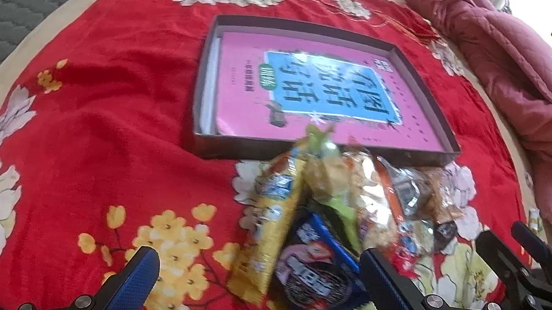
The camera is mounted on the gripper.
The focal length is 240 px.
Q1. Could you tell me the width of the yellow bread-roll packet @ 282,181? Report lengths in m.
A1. 0.024 metres

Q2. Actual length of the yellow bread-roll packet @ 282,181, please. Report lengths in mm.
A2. 108 millimetres

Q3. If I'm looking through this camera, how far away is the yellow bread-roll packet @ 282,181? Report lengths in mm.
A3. 160 millimetres

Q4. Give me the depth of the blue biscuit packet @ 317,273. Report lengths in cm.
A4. 14.0 centimetres

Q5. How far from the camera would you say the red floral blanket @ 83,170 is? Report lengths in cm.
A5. 17.7 centimetres

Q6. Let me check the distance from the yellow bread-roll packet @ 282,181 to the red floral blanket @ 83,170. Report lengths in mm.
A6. 176 millimetres

